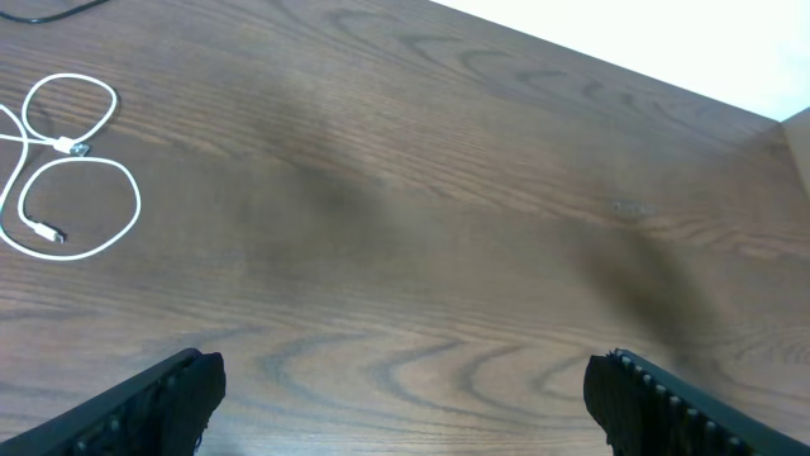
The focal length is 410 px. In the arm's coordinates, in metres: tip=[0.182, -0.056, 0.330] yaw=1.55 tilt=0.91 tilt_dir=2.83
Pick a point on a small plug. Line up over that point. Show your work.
Small plug: at (43, 229)
Where the gripper would land: (281, 394)
Error right in the image ≈ -0.225 m
Error up in the image ≈ 0.134 m
Image right, in the arm's axes = (cos(yaw), sin(yaw)) = (cos(1.55), sin(1.55)) = (0.021, 1.000)
Image up, in the arm's axes = (-sin(yaw), cos(yaw)) = (-1.000, 0.021)
Move = error right · image right + error up · image up = -0.225 · (0.021, 1.000) + 0.134 · (-1.000, 0.021) = (-0.139, -0.222) m
Target = tip + move = (0.182, -0.056) + (-0.139, -0.222) = (0.043, -0.278) m
Length of the move = √((-0.139)² + (-0.222)²) = 0.262 m
Lined up before the move (within 0.02 m)? 0.262 ≥ 0.02, so no
